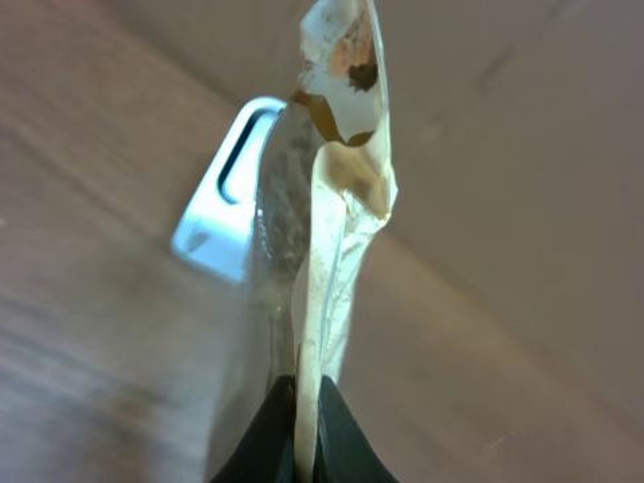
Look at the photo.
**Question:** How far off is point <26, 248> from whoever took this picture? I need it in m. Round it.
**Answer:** 0.29 metres

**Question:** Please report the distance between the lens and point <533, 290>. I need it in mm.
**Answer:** 448 millimetres

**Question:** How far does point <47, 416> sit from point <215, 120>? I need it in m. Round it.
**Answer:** 0.28 metres

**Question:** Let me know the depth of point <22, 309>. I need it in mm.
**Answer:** 275 millimetres

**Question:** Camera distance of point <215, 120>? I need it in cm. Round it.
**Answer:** 41 centimetres

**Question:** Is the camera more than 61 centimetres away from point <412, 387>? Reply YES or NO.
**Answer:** NO

